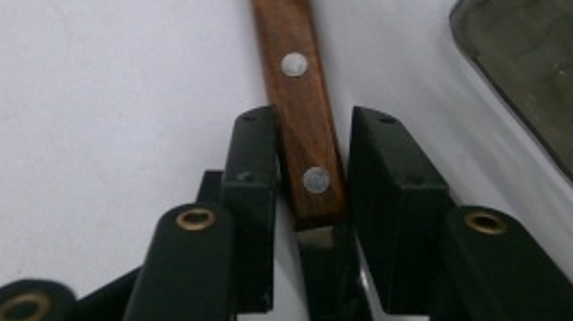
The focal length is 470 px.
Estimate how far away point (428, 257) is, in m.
0.071
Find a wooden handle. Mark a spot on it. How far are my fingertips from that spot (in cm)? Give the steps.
Where the fingertips would meet: at (303, 138), depth ≈ 11.2 cm
Wooden handle: at (287, 40), depth ≈ 10.0 cm
Forward = object depth − fingertip depth = 10.0 − 11.2 = -1.2 cm
Right of the fingertips ≈ -0.4 cm
Down from the fingertips ≈ -2.1 cm
Straight-line distance = √(forward² + right² + down²) = √((-1.2)² + (-0.4)² + (-2.1)²) = 2.5 cm
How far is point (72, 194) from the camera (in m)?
0.109
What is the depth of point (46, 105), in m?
0.117
